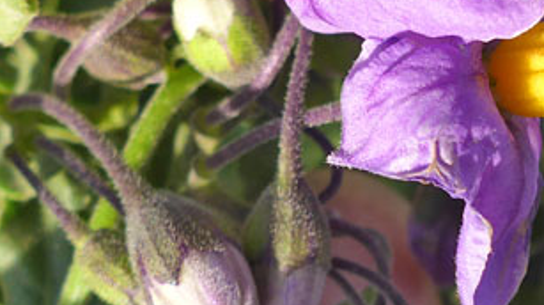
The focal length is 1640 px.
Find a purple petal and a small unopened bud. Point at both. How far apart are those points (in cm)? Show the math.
Purple petal: at (450, 155), depth ≈ 10.8 cm
Small unopened bud: at (289, 254), depth ≈ 11.6 cm
Offset across the image ≈ 1.4 cm
Depth offset = 11.6 − 10.8 = 0.8 cm
Total distance = √(offset across the image² + depth offset²) = √(1.4² + 0.8²) = 1.6 cm
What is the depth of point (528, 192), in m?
0.11
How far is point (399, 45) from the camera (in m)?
0.11
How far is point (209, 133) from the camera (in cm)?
12.6
